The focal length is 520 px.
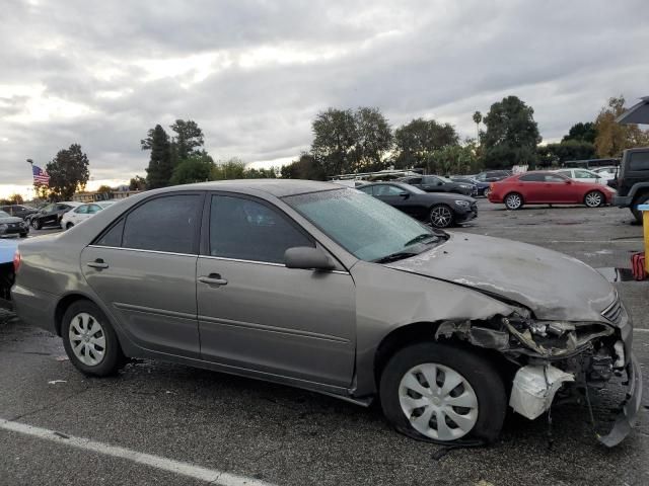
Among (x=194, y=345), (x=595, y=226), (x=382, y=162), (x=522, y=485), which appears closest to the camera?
(x=522, y=485)

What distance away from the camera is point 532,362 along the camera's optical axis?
2.72 meters

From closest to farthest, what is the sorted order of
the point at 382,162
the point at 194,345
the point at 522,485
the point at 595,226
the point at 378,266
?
the point at 522,485 → the point at 378,266 → the point at 194,345 → the point at 595,226 → the point at 382,162

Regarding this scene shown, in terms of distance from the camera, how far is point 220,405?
371cm

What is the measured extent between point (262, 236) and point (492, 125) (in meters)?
77.1

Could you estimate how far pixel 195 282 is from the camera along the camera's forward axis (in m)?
3.57

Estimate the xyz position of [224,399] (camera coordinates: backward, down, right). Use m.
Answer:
(-3.81, 1.14, -0.73)

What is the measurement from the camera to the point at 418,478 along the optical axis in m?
2.68

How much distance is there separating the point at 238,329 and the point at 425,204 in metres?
12.9

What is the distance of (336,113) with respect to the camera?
7156 cm

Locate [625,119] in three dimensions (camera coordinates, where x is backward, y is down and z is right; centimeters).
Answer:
(-895, -210, 513)

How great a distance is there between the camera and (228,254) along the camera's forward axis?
355 cm

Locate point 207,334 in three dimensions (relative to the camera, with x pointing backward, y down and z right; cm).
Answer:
(-358, 63, -80)

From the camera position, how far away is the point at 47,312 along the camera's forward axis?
442 cm

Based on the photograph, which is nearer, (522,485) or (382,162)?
(522,485)

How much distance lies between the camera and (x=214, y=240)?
365cm

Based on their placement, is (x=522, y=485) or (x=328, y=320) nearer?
(x=522, y=485)

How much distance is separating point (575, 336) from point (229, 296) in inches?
80.9

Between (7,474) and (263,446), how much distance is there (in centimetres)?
143

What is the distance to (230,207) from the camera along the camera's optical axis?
3713 mm

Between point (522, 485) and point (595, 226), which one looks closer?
point (522, 485)

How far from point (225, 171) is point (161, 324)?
252ft

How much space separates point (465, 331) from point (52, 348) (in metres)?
4.39
